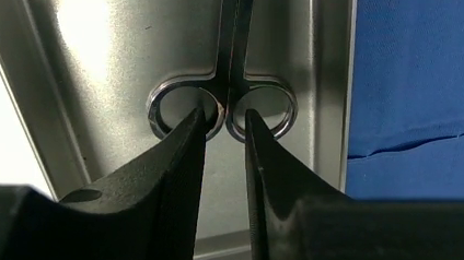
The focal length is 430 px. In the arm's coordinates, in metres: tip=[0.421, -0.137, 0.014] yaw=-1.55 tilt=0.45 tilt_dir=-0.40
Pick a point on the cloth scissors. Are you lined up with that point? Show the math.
Cloth scissors: pixel (228, 83)
Spot straight below the gripper: (222, 113)
Gap right in the image ≈ 0.002 m
Gap up in the image ≈ 0.012 m
Image right, in the arm's axes = (cos(yaw), sin(yaw)) = (cos(-1.55), sin(-1.55)) = (0.021, -1.000)
Image up, in the arm's axes = (-sin(yaw), cos(yaw)) = (1.000, 0.021)
Move = gap right × image right + gap up × image up = 0.002 × (0.021, -1.000) + 0.012 × (1.000, 0.021) = (0.012, -0.002) m
Target = tip + move = (0.421, -0.137) + (0.012, -0.002) = (0.433, -0.139) m
Length of the move = √(0.012² + (-0.002)²) = 0.012 m
Lined up (within 0.02 m)? 0.012 < 0.02, so yes
